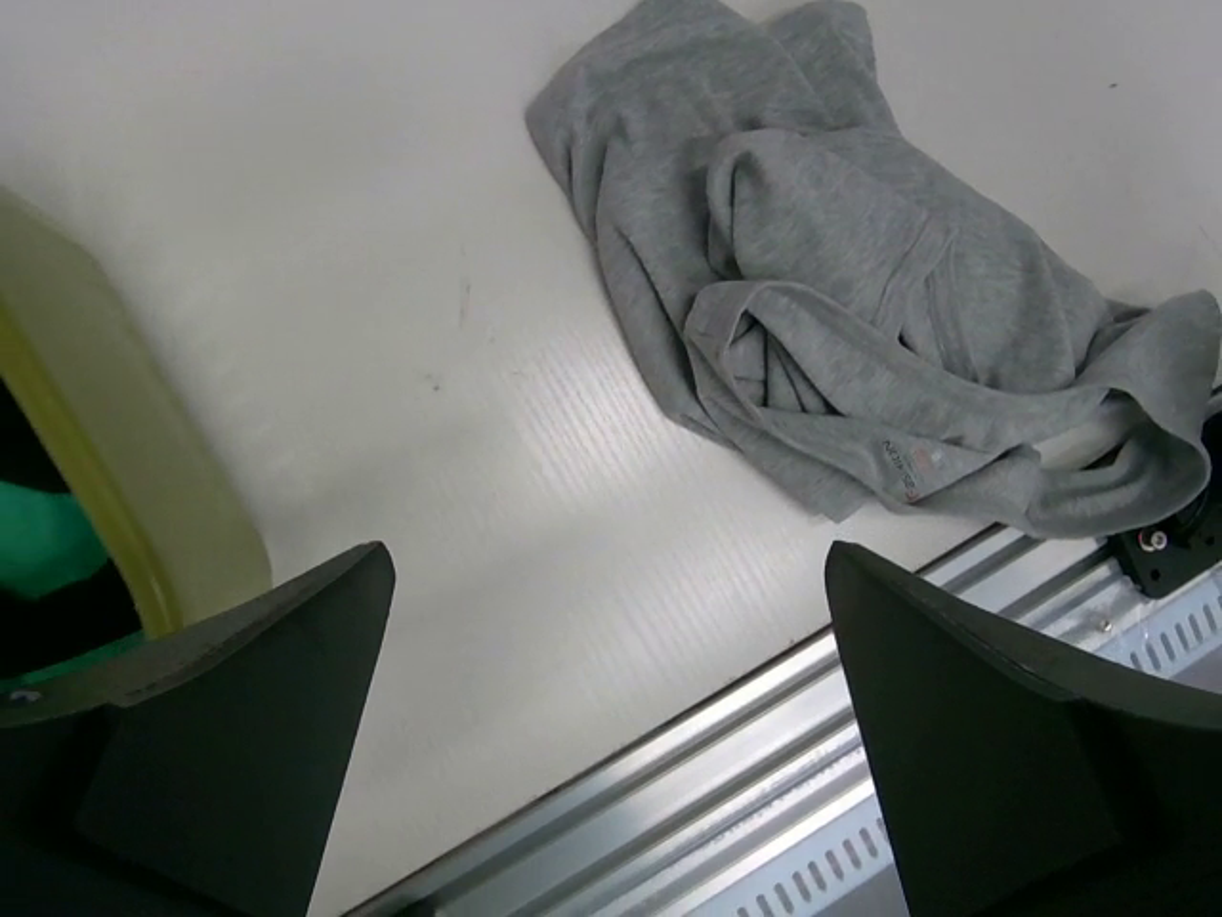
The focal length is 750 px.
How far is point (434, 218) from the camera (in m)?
0.36
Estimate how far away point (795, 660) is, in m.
0.39
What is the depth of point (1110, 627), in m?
0.41
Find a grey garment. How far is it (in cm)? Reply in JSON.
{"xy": [833, 310], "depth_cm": 34.0}
